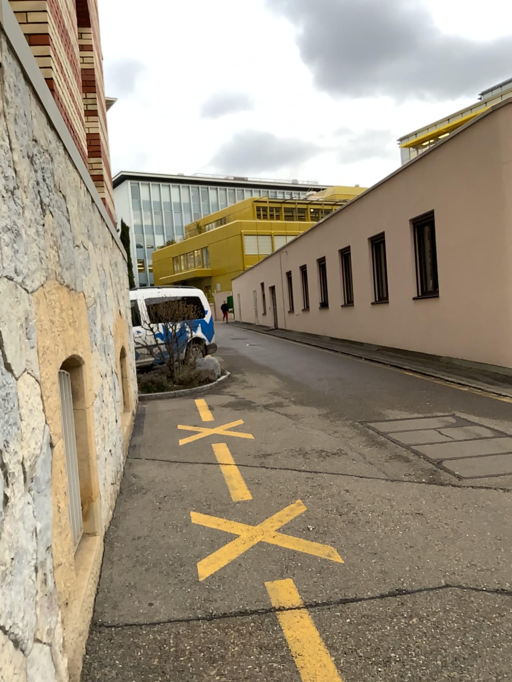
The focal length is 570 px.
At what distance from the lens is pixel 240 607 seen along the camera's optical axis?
8.80 feet

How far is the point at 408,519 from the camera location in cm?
364

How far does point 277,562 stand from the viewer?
3133 mm

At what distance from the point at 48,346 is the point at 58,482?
53cm

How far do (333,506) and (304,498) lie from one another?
0.27m

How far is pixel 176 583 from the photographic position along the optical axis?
293 cm

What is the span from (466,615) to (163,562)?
1581 mm

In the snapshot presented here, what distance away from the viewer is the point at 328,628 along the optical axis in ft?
8.17

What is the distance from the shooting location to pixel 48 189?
245 centimetres

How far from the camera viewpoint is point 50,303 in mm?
2408

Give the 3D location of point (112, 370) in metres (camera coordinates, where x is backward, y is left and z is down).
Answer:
(-4.97, 1.25, 0.32)

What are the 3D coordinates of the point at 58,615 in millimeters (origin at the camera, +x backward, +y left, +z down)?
(-1986, 684, 984)

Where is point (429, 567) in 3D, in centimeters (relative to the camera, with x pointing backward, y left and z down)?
(-300, -92, 123)

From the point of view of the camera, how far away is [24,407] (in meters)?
1.69

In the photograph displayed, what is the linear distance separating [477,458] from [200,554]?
2.75 meters

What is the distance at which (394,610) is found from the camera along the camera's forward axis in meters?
2.61
